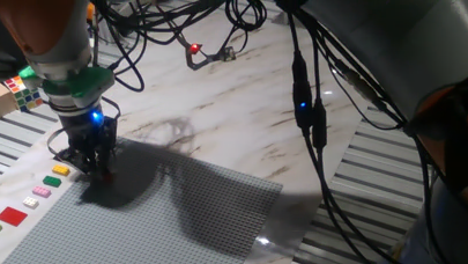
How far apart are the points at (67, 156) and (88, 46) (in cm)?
20.0
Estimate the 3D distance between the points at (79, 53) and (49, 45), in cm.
5.0
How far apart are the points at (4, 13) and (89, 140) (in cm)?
26.5
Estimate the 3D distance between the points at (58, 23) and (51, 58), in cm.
5.9
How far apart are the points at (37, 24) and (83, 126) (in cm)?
20.4
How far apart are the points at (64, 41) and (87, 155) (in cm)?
24.5
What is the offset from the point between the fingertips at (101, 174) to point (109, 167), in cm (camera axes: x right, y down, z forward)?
1.7, -1.3, -0.6
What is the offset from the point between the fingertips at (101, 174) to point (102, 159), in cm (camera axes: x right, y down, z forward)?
0.6, -2.8, -1.6
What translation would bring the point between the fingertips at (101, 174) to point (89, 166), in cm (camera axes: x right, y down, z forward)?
-1.1, -1.2, -5.2
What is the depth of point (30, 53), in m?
0.790
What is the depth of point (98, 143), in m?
0.978
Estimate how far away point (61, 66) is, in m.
0.804
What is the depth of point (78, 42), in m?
0.795
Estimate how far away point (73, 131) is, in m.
0.910
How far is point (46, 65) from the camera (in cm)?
80.0
